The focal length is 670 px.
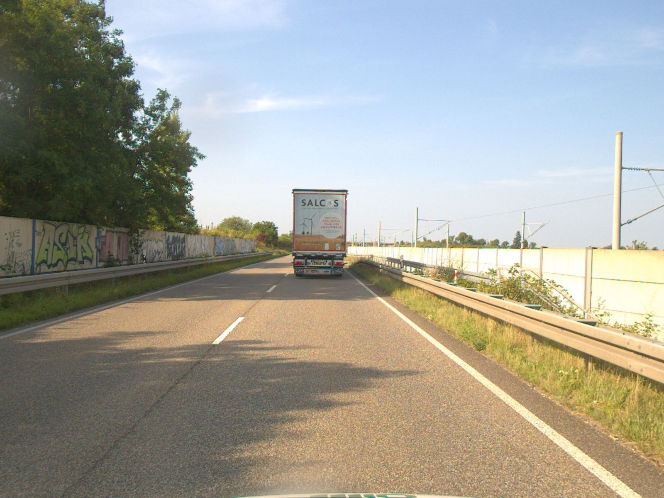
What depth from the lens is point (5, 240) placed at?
1865 centimetres

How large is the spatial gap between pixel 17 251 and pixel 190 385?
14.3 meters

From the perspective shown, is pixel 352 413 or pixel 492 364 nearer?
pixel 352 413

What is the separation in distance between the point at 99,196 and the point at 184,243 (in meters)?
21.5

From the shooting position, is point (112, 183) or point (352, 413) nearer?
point (352, 413)

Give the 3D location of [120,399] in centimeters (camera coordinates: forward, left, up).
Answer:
(655, 207, -140)

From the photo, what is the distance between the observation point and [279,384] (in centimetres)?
742

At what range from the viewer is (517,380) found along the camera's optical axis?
7.74m

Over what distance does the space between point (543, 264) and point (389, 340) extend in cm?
1988

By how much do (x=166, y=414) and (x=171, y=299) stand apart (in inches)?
506

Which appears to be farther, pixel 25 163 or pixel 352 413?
pixel 25 163

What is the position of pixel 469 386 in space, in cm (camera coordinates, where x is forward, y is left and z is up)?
(740, -152, -144)

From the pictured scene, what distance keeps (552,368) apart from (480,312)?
19.2 feet

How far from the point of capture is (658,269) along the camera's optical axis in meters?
21.5

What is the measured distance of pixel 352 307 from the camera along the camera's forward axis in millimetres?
16839

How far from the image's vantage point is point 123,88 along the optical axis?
1170 inches

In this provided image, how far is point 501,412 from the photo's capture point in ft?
20.7

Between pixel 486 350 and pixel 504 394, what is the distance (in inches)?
107

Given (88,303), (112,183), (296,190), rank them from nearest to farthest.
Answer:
(88,303), (112,183), (296,190)

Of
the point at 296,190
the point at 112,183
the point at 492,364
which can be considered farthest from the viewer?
the point at 296,190

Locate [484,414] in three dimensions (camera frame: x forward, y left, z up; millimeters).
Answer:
(6252, -1421, -1469)

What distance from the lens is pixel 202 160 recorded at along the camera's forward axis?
1215 inches

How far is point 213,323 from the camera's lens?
12888mm
